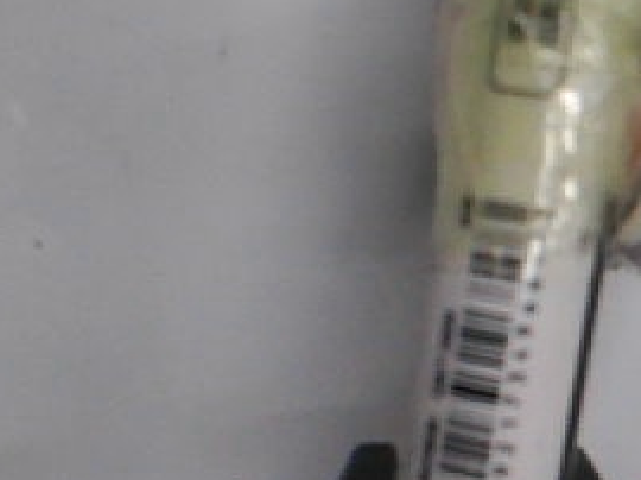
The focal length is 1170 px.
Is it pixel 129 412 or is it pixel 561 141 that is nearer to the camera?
pixel 561 141

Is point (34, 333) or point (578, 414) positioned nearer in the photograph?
point (578, 414)

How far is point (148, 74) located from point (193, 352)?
3.4 cm

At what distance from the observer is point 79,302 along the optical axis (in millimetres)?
146

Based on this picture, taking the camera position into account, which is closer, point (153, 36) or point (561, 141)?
point (561, 141)

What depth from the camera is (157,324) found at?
0.481 ft

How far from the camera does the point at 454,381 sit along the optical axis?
0.089 m

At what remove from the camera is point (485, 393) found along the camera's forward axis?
3.50 inches

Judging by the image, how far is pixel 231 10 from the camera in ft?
0.458

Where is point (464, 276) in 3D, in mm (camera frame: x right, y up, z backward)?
(11, -3, -89)

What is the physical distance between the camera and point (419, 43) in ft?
0.464

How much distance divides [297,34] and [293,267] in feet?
0.093

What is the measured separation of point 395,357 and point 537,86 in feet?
0.217

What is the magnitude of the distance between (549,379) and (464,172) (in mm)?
17

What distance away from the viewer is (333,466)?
15.1 centimetres

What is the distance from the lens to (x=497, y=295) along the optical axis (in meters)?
0.088

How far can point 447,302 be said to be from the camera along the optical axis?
3.50 inches

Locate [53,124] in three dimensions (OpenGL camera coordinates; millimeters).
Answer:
(-31, 14, -141)

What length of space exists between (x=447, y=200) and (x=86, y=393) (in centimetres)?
7.2

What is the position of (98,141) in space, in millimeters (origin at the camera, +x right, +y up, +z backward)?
(-26, 12, -142)
